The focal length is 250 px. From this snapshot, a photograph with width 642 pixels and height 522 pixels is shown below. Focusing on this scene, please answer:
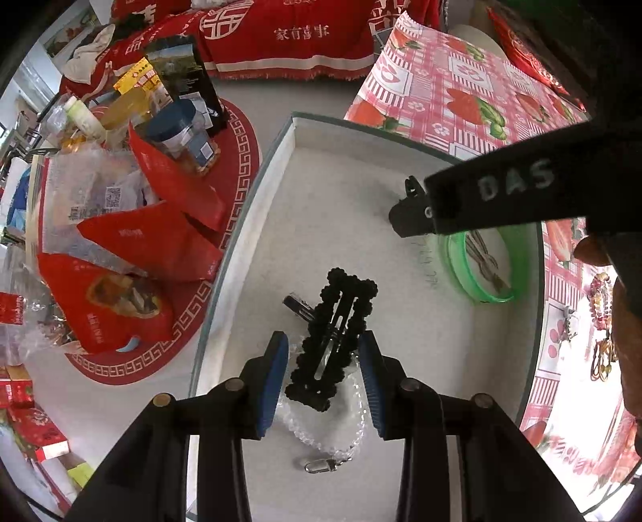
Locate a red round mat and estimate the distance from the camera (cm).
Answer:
[237, 168], 42.2 cm

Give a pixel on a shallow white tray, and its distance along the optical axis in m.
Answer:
(321, 192), 0.166 m

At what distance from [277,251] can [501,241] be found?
7.00 inches

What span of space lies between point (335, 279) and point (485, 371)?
13.3 centimetres

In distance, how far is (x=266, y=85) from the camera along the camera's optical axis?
0.888 m

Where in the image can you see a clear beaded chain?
(321, 438)

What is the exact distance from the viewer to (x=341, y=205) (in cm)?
16.4

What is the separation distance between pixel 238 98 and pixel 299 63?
32.0cm

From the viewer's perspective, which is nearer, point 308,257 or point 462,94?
point 308,257

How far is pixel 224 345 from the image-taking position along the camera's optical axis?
0.139m

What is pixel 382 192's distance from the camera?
6.59 inches

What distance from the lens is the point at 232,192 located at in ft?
1.342

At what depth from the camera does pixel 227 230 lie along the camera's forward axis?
15.35 inches

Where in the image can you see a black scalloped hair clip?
(333, 341)

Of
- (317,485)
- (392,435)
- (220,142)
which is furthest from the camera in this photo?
(220,142)

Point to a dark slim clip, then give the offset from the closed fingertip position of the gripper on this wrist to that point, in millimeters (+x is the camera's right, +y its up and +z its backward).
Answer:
[297, 307], offset (-15, 16, -13)

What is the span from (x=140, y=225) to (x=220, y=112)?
35.2 cm

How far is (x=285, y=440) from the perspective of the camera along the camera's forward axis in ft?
0.431

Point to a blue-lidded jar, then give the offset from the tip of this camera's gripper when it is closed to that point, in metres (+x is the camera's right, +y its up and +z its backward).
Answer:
(185, 136), offset (-0.230, 0.263, -0.187)

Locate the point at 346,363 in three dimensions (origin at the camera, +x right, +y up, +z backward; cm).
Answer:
(1.3, -4.9, -13.1)

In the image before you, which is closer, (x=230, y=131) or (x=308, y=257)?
(x=308, y=257)

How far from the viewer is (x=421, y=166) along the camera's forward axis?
6.29 inches

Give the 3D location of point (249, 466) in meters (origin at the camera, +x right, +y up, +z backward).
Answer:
(-0.051, -0.131, -0.126)
